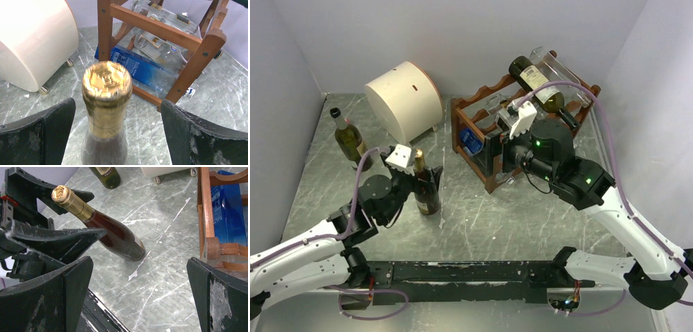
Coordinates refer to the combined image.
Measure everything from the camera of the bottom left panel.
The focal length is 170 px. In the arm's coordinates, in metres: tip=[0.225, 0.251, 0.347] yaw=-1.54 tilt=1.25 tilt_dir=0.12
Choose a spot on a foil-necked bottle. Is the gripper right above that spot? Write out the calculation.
Foil-necked bottle: at (111, 231)
Going straight down, the gripper lands at: (176, 289)
Error right in the picture ≈ -0.101 m
Error up in the picture ≈ 0.096 m
Picture right, in the arm's axes = (cos(yaw), sin(yaw)) = (cos(-1.54), sin(-1.54)) = (0.031, -1.000)
Picture up, in the arm's axes = (-sin(yaw), cos(yaw)) = (1.000, 0.031)
Move = error right × picture right + error up × picture up = -0.101 × (0.031, -1.000) + 0.096 × (1.000, 0.031) = (0.093, 0.104) m
Goal = tip + move = (0.225, 0.251) + (0.093, 0.104) = (0.318, 0.355) m
Length of the move = √(0.093² + 0.104²) = 0.140 m
Lined up (within 0.02 m)? 0.140 ≥ 0.02, so no
